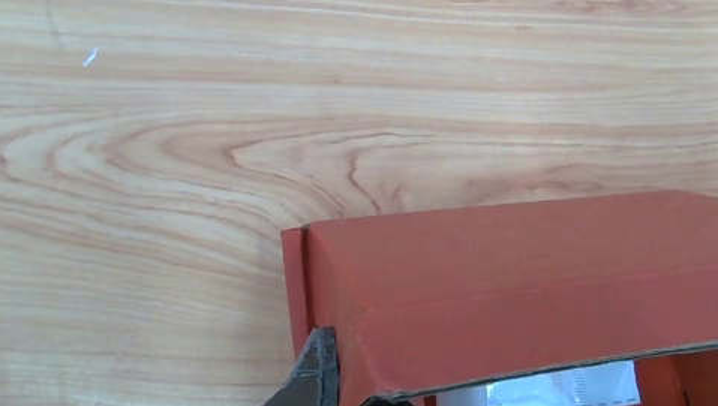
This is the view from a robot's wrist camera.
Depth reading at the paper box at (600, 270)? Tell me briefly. Looks like 4.7 inches.
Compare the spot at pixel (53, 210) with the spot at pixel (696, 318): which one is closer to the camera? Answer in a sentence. The spot at pixel (696, 318) is nearer the lens.
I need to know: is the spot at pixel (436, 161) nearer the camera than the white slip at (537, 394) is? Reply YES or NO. NO.
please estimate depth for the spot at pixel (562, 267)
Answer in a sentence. It's roughly 5.0 inches from the lens.
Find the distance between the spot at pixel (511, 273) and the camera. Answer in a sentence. The spot at pixel (511, 273) sits about 4.9 inches away.
